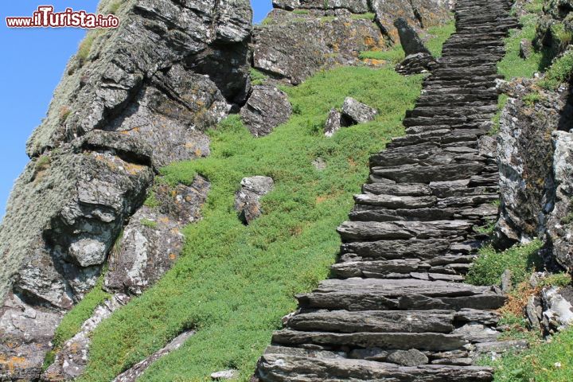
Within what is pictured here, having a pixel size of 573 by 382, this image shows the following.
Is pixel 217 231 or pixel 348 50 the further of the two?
pixel 348 50

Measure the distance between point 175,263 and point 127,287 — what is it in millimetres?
1530

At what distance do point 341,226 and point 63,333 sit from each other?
26.6 ft

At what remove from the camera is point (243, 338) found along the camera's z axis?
12312 millimetres

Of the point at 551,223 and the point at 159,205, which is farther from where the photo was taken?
the point at 159,205

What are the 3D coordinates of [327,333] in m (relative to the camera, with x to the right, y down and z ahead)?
(0.71, 2.48, 10.07)

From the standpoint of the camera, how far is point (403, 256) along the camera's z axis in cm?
1269

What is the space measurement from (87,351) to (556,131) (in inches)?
481

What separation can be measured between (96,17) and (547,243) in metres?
22.1

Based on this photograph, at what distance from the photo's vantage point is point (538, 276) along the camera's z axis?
9.86 meters

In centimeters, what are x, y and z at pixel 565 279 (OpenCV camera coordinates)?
(439, 140, 913)

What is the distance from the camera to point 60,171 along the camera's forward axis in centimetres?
1886

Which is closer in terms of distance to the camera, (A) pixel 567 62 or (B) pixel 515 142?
(B) pixel 515 142

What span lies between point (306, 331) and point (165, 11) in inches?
660

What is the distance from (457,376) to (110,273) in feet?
37.3

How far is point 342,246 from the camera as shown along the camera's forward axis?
1327cm

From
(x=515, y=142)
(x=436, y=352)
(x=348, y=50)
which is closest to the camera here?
(x=436, y=352)

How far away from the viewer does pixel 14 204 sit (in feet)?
70.3

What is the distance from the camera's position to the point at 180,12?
23594 millimetres

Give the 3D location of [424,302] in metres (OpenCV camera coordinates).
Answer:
(2.47, 1.98, 10.36)

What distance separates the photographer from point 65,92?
24141 mm

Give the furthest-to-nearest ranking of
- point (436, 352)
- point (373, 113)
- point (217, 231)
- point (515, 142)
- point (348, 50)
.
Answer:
point (348, 50)
point (373, 113)
point (217, 231)
point (515, 142)
point (436, 352)

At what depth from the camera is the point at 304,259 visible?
15.0 meters
